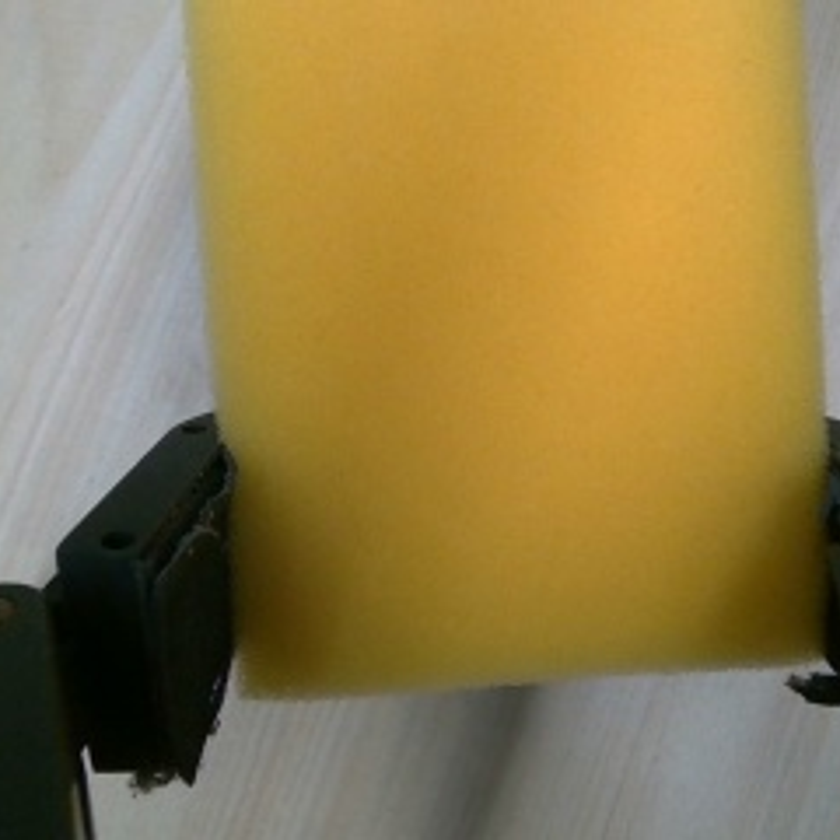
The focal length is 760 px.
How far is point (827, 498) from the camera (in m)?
0.09
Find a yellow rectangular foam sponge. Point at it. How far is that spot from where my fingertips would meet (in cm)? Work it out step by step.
Where the fingertips would meet: at (520, 463), depth ≈ 11.2 cm
Yellow rectangular foam sponge: at (509, 260), depth ≈ 8.3 cm
Forward = object depth − fingertip depth = 8.3 − 11.2 = -2.9 cm
Right of the fingertips ≈ -0.4 cm
Down from the fingertips ≈ -2.4 cm
Total distance = √(forward² + right² + down²) = √((-2.9)² + (-0.4)² + (-2.4)²) = 3.8 cm
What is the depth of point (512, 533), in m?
0.08
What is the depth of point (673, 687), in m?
0.15
